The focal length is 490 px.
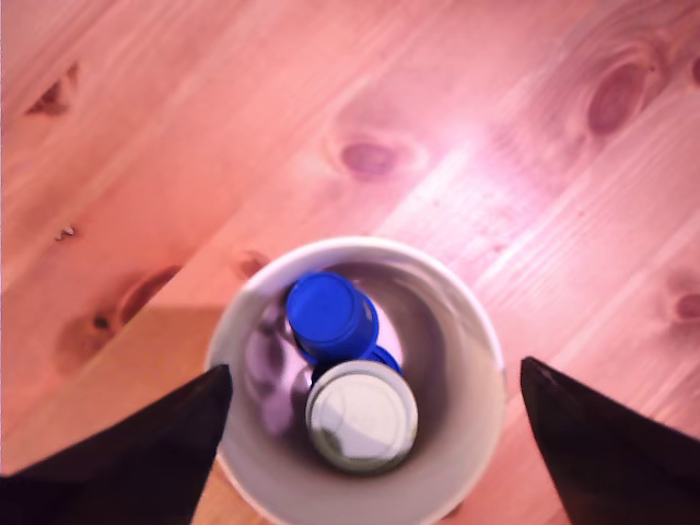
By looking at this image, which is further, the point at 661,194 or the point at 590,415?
the point at 661,194

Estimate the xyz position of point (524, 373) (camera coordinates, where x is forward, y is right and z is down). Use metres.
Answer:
(0.125, 0.043, 0.027)

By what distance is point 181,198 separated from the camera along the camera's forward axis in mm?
212

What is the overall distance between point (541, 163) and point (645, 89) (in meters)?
0.055

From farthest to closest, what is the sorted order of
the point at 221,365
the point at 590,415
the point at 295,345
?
the point at 295,345, the point at 221,365, the point at 590,415

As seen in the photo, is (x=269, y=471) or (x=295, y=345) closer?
(x=269, y=471)

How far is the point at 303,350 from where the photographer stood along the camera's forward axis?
0.189m

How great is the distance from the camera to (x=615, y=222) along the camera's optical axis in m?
0.213

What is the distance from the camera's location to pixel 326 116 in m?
0.212

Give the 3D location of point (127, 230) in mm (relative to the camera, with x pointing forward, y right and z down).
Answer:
(211, -96, -16)

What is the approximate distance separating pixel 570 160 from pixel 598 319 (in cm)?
7.0

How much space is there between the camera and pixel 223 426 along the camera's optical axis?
0.123 m

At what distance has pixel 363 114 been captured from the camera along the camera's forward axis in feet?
0.697

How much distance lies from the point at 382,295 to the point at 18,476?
149 millimetres

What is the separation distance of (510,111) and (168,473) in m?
0.189

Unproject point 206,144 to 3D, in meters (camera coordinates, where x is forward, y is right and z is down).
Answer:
(0.212, -0.063, -0.052)

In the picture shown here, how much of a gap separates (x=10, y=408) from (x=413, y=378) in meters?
0.172

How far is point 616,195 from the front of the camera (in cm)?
21.3

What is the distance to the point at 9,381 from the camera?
0.692ft

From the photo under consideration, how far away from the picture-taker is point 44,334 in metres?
0.211

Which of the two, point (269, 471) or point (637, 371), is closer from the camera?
point (269, 471)

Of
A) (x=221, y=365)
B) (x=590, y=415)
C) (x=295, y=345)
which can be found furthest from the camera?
(x=295, y=345)
